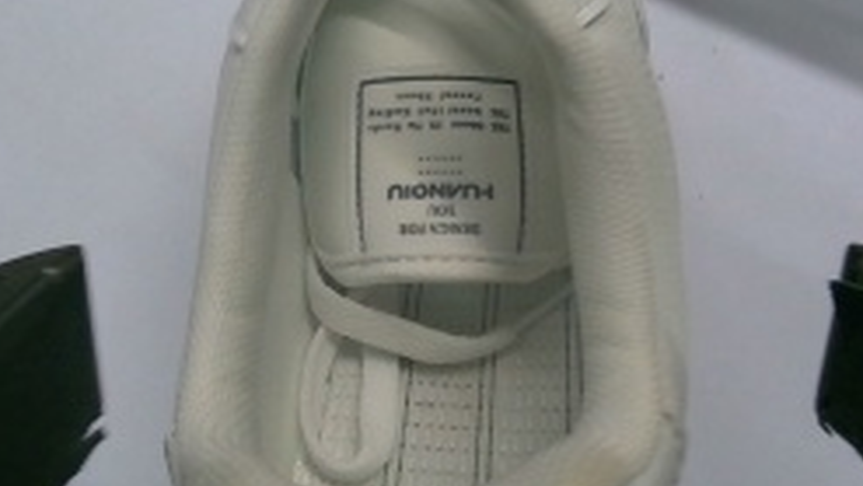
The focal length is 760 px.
[request] More than 2 centimeters wide: is that true of the insole label @ (438,134)?
[reply] yes
[request] Based on this photo, what's the distance between the white sneaker @ (455,232) and the insole label @ (438,134) in cm?
[reply] Just about 2.1 centimeters.
